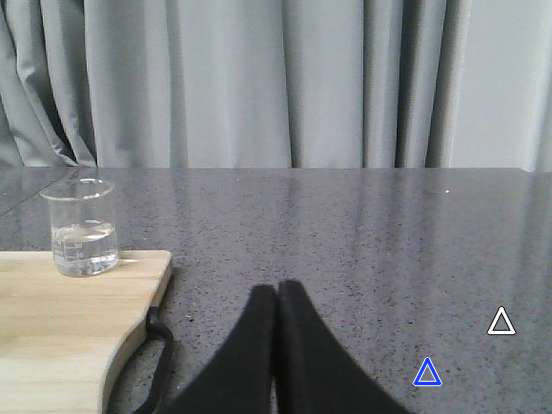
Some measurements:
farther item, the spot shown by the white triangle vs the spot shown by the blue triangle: The spot shown by the white triangle.
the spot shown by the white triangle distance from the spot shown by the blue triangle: 8.5 centimetres.
